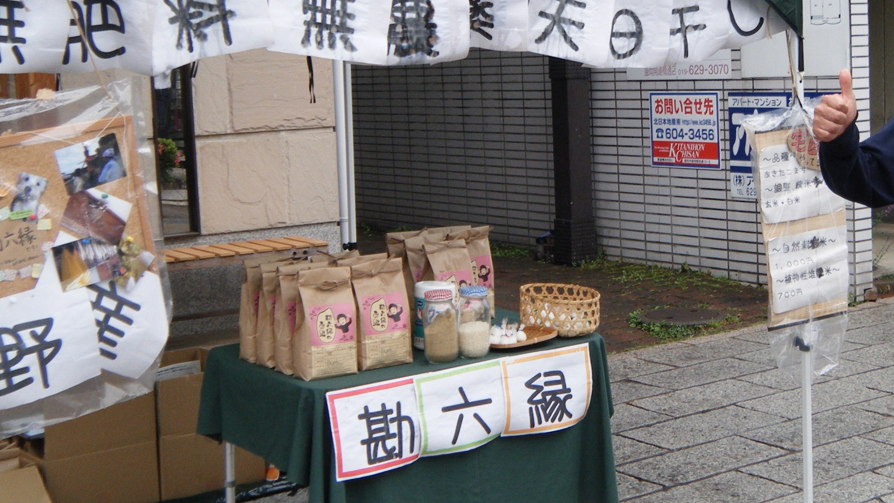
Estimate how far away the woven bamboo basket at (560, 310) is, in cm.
437.9
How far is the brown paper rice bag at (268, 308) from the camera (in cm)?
413.7
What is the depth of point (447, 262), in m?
4.340
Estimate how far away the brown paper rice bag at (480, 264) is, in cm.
453.1
